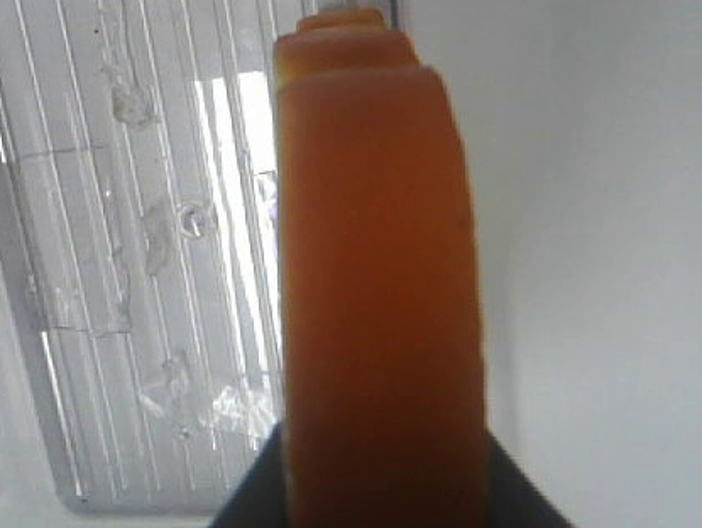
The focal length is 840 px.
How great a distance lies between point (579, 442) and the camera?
233mm

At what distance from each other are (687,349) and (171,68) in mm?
152

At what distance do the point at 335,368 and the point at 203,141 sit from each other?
0.159 m

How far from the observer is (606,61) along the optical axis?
0.662 feet

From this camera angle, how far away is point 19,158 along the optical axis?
23.4 cm

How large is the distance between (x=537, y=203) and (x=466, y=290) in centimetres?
14.3

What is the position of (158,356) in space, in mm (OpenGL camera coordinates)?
(-56, -27, -246)

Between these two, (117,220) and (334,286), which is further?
(117,220)

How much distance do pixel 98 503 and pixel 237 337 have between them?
0.075 meters

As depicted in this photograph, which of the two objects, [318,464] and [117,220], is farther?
[117,220]

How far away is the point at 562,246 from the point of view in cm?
21.7

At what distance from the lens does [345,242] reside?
7.6 centimetres

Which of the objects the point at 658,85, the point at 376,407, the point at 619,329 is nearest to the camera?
the point at 376,407

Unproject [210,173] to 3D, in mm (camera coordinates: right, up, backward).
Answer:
(-38, 24, -227)

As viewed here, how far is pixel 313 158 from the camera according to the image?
80mm

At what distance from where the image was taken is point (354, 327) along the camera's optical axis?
0.247 ft

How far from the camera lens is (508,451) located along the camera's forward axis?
238 millimetres

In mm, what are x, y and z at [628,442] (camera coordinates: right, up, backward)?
(75, -49, -231)

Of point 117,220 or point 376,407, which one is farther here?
point 117,220

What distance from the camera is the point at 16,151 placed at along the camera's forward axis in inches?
9.19

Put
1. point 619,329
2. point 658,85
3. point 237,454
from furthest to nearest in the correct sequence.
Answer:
1. point 237,454
2. point 619,329
3. point 658,85

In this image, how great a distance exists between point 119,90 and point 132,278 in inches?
2.06

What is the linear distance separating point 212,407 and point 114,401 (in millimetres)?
30
